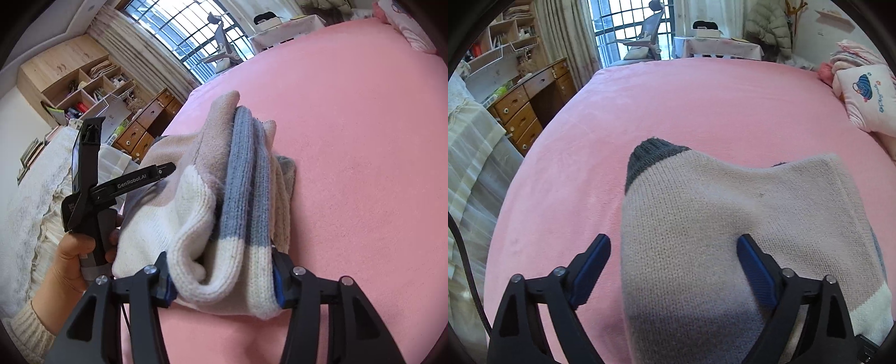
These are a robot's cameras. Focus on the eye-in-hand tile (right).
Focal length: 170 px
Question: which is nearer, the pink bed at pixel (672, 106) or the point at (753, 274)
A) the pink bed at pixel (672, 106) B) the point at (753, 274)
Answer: B

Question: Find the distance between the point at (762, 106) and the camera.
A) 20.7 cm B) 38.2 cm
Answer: B

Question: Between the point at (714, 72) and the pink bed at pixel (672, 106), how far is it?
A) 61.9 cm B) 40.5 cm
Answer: B

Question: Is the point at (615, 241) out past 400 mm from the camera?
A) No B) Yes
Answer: A

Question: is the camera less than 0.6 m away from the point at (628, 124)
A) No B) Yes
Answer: B

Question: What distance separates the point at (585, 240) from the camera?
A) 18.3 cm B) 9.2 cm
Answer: A

